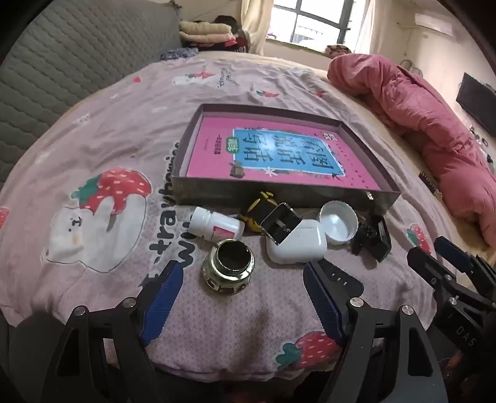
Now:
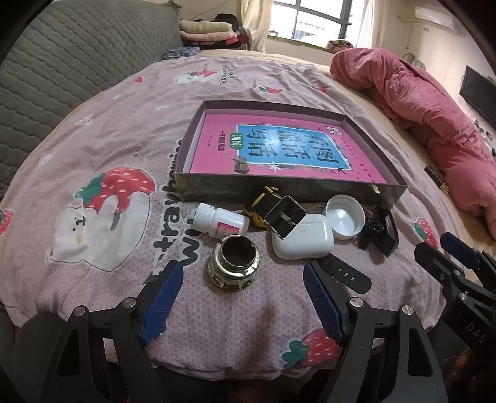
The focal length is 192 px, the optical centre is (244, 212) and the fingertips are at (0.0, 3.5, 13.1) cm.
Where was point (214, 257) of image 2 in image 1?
[209, 260]
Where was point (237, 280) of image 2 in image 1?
[232, 283]
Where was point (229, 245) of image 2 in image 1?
[225, 249]
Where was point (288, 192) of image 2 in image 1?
[282, 197]
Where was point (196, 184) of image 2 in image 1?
[192, 187]
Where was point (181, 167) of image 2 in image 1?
[178, 170]
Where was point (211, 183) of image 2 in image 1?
[207, 187]
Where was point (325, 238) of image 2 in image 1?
[319, 243]
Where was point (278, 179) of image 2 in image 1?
[273, 184]
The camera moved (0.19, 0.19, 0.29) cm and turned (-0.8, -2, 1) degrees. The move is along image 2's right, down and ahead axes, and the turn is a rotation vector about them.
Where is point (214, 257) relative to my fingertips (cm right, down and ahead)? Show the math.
In image 1: (209, 260)
Lens distortion: small
With the camera's turn undone = (209, 260) rotated by (0.8, 2, -1) degrees = (217, 257)
Parallax in x = 217 - 214 = 3 px, too small to triangulate
Estimated depth ≈ 14.4 cm
Right of the camera ≈ -2.4 cm
Down from the camera ≈ 3.4 cm
From the fingertips = (right, down, depth) - fingertips = (-2.4, 3.4, 14.4) - (0.0, 3.5, 13.1) = (-2.4, -0.1, 1.3) cm
Between the fingers? maybe
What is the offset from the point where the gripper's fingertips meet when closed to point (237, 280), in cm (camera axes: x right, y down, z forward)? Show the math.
In image 1: (232, 283)
Lens distortion: small
With the camera's turn undone = (232, 283) rotated by (0.8, 2, -1) degrees = (240, 280)
Parallax in x = 240 - 237 = 3 px, too small to triangulate
Estimated depth ≈ 13.9 cm
Right of the camera ≈ -0.6 cm
Down from the camera ≈ 5.1 cm
From the fingertips = (right, down, depth) - fingertips = (-0.6, 5.1, 13.9) - (0.0, 3.5, 13.1) = (-0.6, 1.6, 0.8) cm
Between the fingers? no
